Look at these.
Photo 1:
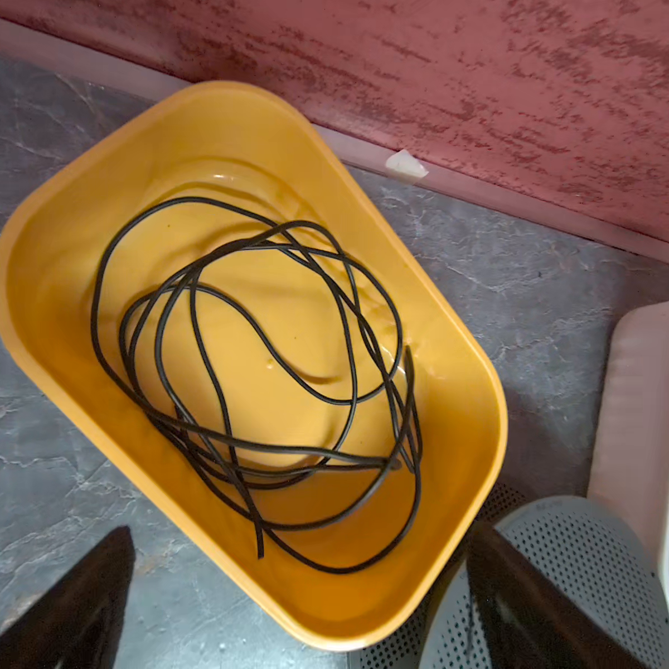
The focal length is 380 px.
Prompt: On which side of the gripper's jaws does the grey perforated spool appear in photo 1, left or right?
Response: right

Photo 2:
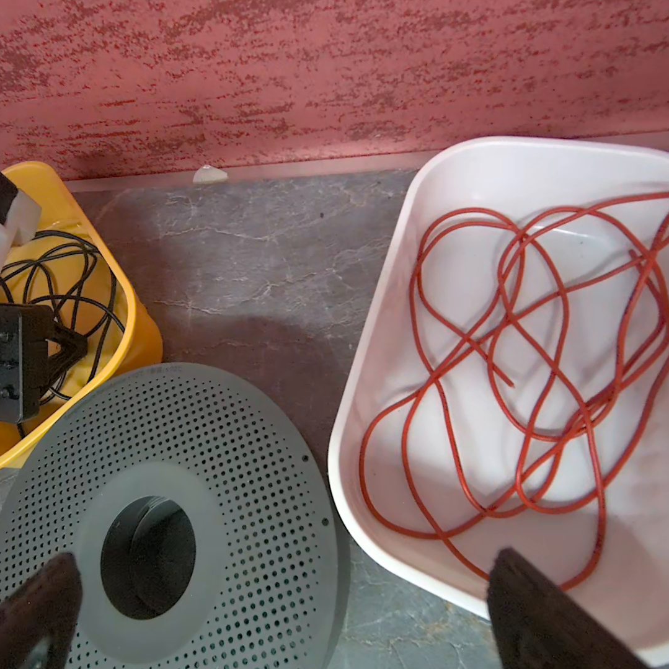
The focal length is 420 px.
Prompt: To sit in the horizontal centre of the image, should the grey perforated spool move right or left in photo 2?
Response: right

